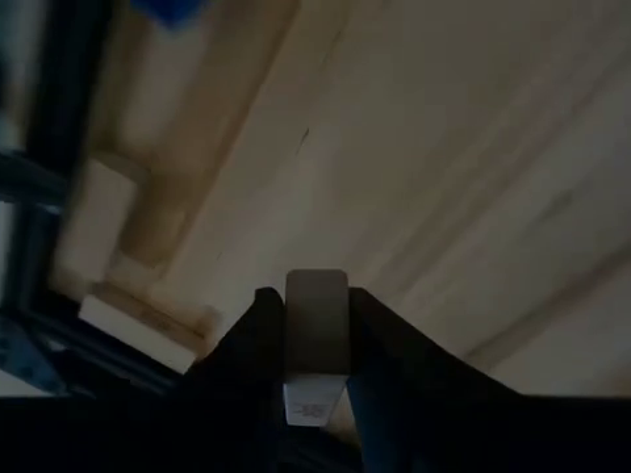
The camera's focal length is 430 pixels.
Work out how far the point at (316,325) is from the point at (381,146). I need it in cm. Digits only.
10.7
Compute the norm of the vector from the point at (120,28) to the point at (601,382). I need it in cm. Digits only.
29.3
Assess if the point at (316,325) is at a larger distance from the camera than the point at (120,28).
no
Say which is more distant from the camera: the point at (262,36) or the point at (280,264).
point at (280,264)
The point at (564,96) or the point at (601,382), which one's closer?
point at (564,96)
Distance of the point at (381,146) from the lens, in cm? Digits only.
18.2
